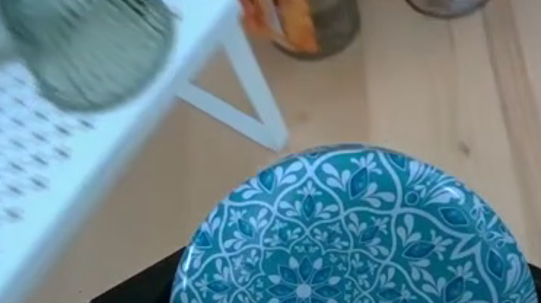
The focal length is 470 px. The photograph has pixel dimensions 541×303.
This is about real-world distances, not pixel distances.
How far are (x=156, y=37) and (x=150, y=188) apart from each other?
18.3 cm

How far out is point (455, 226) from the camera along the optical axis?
7.0cm

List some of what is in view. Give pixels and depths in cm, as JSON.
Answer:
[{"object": "patterned blue holder", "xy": [353, 293], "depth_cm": 7.2}]

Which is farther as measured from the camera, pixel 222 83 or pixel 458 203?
pixel 222 83

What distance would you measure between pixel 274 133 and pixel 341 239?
27.2cm

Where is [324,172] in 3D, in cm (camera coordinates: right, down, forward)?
(0.8, 0.3, 7.3)

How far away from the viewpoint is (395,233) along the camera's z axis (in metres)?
0.071

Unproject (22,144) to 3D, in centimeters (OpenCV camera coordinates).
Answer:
(-11.1, -0.3, 21.8)

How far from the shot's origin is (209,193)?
14.18 inches

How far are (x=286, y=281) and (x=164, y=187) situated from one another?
1.019 feet

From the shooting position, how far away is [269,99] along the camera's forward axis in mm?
302

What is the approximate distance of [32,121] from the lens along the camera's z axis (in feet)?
0.729

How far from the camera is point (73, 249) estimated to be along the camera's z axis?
0.365 m

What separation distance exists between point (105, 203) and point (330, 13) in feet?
0.740

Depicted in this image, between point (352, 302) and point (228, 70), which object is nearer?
point (352, 302)

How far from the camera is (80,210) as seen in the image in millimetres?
206

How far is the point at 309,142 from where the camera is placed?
0.360 meters

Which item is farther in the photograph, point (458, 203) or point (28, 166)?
point (28, 166)
